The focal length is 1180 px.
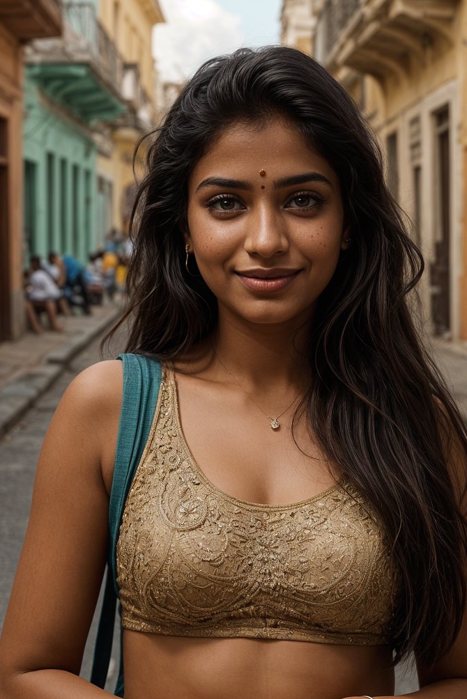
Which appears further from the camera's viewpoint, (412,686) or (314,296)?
(412,686)

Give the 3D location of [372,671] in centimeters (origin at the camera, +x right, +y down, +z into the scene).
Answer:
(20, 47, 170)

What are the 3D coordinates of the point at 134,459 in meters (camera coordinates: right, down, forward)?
(-0.14, 0.16, 1.66)

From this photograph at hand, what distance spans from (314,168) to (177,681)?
0.76m

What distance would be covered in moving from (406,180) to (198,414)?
66.6 ft

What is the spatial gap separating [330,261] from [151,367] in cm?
31

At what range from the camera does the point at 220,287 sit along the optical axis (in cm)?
173

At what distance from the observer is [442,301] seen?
18532 mm

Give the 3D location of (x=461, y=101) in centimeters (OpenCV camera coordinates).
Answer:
(324, -352, 1683)

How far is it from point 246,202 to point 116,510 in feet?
1.56

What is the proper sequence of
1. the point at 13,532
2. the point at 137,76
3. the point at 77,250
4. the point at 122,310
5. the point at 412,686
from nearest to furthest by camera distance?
1. the point at 122,310
2. the point at 412,686
3. the point at 13,532
4. the point at 77,250
5. the point at 137,76

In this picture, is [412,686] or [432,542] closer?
[432,542]

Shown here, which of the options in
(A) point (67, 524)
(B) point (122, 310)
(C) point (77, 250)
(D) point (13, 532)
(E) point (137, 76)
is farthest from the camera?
(E) point (137, 76)

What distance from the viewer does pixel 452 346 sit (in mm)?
17230

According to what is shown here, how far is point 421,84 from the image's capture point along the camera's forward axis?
1978 centimetres

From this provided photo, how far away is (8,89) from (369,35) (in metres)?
6.04

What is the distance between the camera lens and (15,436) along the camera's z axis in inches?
408

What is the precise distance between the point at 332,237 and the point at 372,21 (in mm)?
18255

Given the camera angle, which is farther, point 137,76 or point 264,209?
point 137,76

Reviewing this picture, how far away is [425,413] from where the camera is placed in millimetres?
1810

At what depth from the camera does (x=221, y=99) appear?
5.62 ft

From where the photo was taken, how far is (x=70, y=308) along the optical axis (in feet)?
79.3

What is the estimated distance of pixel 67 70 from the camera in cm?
2305
